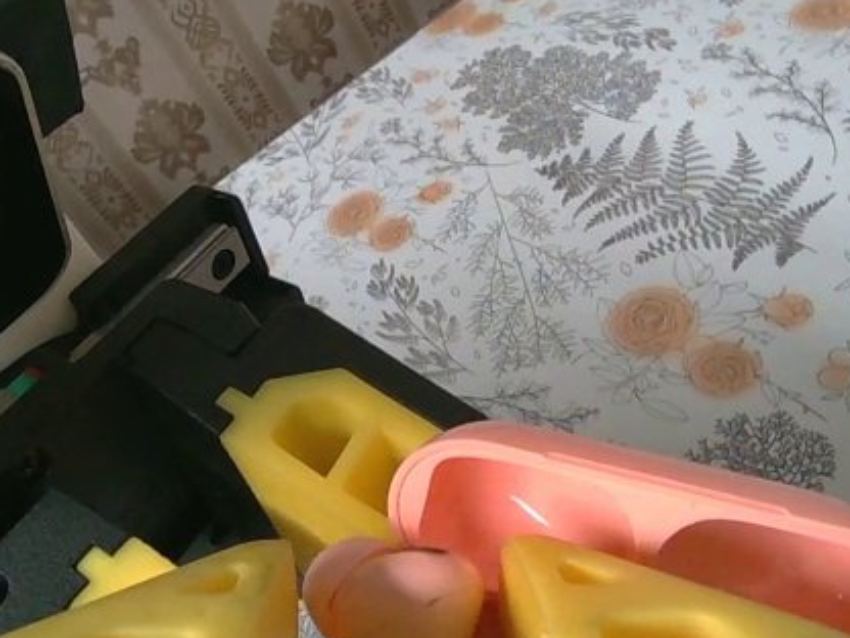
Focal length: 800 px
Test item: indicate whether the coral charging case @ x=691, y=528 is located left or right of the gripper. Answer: right
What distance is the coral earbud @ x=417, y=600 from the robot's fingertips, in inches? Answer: 0.3 in
